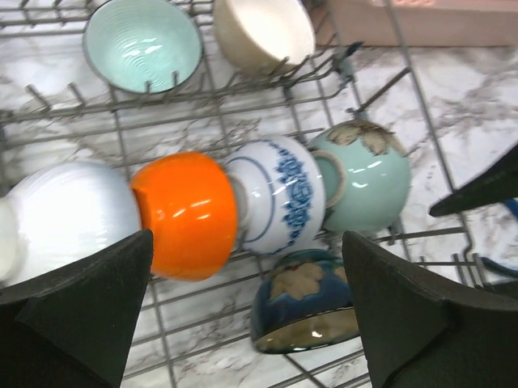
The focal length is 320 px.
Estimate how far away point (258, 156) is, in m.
0.270
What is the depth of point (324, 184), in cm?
27.9
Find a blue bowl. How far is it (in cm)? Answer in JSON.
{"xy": [303, 311], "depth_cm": 23.0}
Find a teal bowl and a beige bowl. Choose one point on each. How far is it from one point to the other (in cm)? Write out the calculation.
Teal bowl: pixel (137, 40), depth: about 33.8 cm
Beige bowl: pixel (261, 32), depth: about 30.8 cm
Offset across the image: about 13.3 cm
Depth offset = 33.8 - 30.8 = 3.0 cm
Distance = sqrt(offset across the image^2 + depth offset^2) = sqrt(13.3^2 + 3.0^2) = 13.6 cm
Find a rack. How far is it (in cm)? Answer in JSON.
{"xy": [24, 20], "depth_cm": 36.4}
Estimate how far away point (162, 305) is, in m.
0.335
